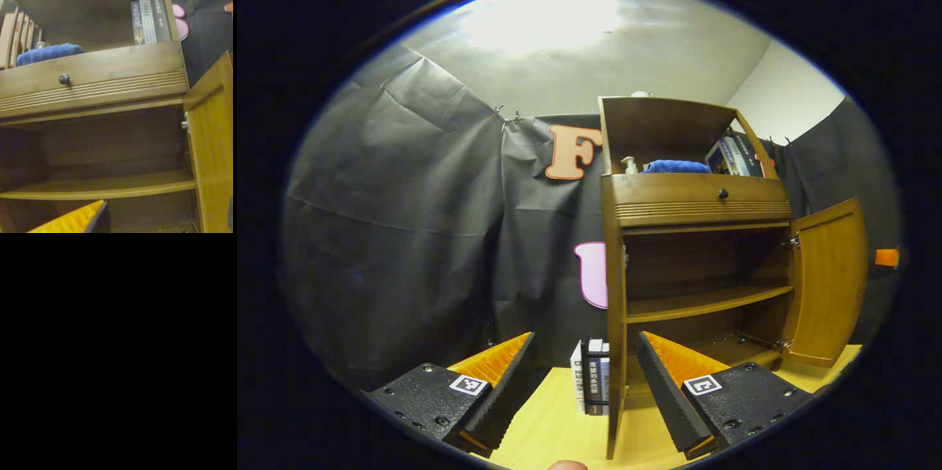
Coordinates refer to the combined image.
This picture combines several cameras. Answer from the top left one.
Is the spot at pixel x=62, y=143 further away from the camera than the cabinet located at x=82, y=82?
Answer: Yes
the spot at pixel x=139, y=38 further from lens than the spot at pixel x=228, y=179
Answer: Yes
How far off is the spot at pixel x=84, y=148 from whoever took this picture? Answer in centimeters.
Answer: Around 88.0 centimeters
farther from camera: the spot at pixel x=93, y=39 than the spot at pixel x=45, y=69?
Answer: Yes
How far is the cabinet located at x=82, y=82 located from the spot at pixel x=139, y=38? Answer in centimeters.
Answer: Around 26.1 centimeters
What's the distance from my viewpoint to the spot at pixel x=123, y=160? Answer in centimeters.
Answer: Around 85.8 centimeters
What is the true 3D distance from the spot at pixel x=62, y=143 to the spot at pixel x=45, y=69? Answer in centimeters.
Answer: Around 41.8 centimeters
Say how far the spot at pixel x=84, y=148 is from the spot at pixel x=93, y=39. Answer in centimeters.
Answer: Around 53.1 centimeters
